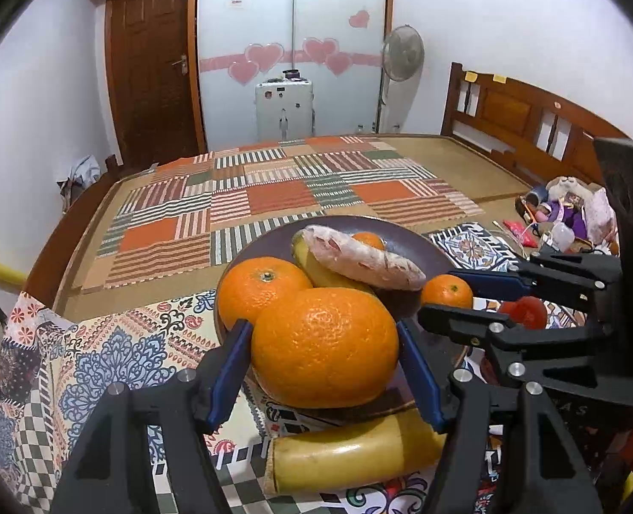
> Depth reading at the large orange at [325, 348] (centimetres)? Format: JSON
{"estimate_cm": 9.6}
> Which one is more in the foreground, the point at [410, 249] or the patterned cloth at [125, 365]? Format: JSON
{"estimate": "patterned cloth at [125, 365]"}
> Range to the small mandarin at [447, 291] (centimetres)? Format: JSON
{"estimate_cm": 13.6}
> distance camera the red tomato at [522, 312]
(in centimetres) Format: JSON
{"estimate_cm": 14.4}
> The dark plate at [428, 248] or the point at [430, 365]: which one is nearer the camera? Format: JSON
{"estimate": "point at [430, 365]"}
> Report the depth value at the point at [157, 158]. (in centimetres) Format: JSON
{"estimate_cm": 210.8}
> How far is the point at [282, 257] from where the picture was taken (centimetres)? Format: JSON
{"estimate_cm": 23.1}
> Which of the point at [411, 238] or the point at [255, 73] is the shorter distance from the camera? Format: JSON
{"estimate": "point at [411, 238]"}
